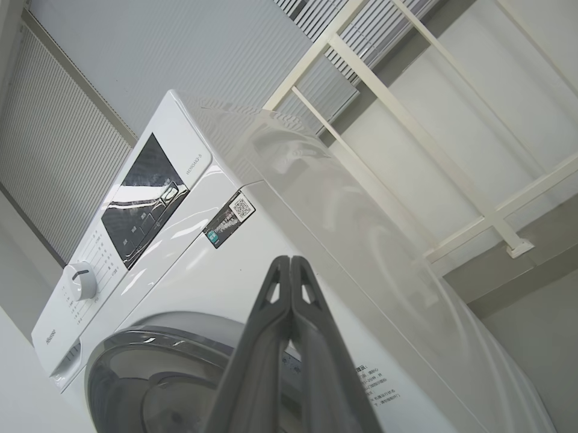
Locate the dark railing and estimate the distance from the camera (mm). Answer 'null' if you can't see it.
null
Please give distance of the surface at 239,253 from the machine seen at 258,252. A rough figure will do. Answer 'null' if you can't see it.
21 mm.
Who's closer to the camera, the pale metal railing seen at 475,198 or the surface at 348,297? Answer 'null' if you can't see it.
The surface at 348,297.
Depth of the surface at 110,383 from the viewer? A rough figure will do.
377 mm.
